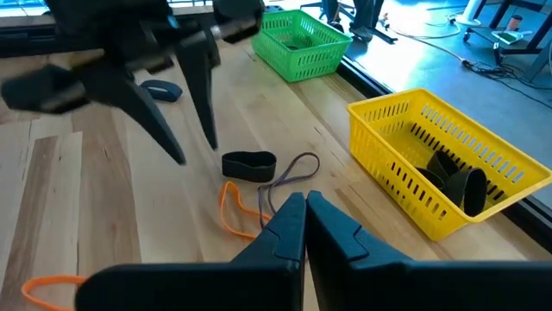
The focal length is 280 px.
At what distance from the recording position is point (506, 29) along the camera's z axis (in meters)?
2.719

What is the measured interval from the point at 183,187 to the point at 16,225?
131 mm

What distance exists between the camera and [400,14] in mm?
3404

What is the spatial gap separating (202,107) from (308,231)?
156 mm

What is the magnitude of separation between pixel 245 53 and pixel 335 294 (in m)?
0.471

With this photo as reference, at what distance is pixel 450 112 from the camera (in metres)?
0.296

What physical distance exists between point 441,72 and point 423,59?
0.258 meters

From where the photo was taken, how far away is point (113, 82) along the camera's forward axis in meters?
0.188

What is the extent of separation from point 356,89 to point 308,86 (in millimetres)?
73

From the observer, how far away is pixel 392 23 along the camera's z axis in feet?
10.262

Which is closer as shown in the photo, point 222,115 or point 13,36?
point 222,115

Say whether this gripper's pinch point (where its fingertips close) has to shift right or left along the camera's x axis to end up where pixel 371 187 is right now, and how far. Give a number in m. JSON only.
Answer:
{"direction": "right", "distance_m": 0.081}

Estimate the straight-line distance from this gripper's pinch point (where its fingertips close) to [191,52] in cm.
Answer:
14.6

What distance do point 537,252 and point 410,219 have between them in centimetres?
10.8

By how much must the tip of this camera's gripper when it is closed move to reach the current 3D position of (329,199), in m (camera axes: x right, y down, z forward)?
(0.036, 0.023, 0.161)

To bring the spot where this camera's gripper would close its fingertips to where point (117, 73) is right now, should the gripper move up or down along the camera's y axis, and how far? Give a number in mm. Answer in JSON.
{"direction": "up", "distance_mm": 73}

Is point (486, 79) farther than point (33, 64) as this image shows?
Yes

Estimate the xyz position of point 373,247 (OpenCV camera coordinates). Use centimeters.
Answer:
(2.1, 2.1, 6.4)

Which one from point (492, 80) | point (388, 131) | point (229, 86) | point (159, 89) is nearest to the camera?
point (388, 131)

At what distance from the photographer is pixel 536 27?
9.580 feet

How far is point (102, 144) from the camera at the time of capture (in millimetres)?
300

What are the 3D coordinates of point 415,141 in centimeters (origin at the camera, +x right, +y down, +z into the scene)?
(16.1, -1.7, 33.6)

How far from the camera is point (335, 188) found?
28.0cm

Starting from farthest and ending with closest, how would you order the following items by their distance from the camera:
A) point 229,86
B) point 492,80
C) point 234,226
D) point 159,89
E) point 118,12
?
1. point 492,80
2. point 229,86
3. point 159,89
4. point 234,226
5. point 118,12

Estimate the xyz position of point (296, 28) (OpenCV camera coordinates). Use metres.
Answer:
(0.027, -0.230, 0.511)

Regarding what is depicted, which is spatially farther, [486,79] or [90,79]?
[486,79]

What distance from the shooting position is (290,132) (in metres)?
0.338
